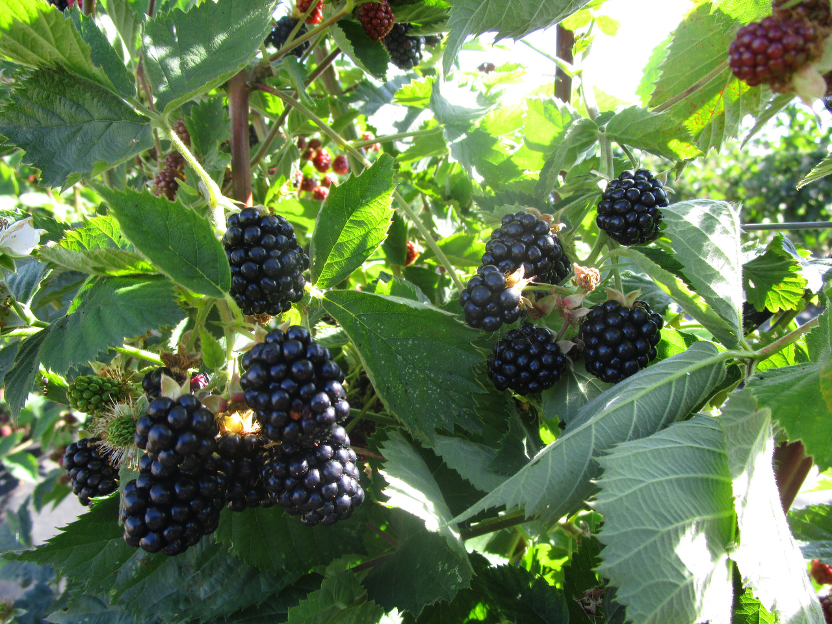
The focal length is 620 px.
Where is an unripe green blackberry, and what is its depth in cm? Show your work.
Pixel: (97, 394)
Edges: (67, 396), (132, 389)
Size in the image = sqrt((132 - 67)^2 + (396 - 389)^2) = 65 px
Real size: about 2.0 cm
Distance = focal length * real size / size in the image = 620 * 2.0 / 65 = 19.1 cm
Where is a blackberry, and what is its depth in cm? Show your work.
Pixel: (294, 387)
Edges: (267, 333), (318, 440)
Size in the image = sqrt((318 - 267)^2 + (440 - 333)^2) = 119 px
Real size: about 2.7 cm
Distance = focal length * real size / size in the image = 620 * 2.7 / 119 = 14.1 cm
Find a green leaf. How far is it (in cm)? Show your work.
Pixel: (606, 431)
Edges: (454, 519), (716, 352)
Size in the image = sqrt((716 - 454)^2 + (519 - 352)^2) = 311 px
Real size: about 7.8 cm
Distance = focal length * real size / size in the image = 620 * 7.8 / 311 = 15.5 cm
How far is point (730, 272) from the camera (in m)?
0.176
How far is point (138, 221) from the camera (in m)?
0.147
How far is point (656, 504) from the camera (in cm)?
13.8
